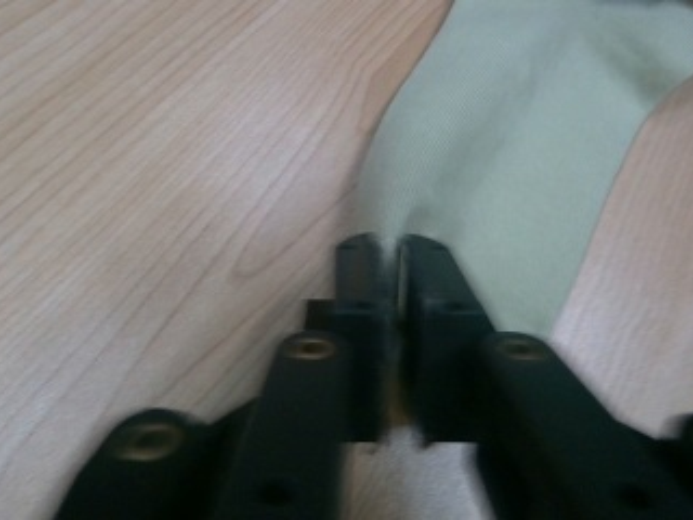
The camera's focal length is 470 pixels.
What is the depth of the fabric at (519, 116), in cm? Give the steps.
True span: about 7.1 cm
Edge pixels: (423, 56), (614, 176)
Span in pixels = sqrt((614 - 423)^2 + (176 - 56)^2) = 226 px
Depth = focal length * true span / span in pixels = 470 * 7.1 / 226 = 14.8 cm
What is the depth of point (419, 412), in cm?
7.7
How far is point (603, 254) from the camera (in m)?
0.14
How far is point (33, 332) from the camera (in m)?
0.11
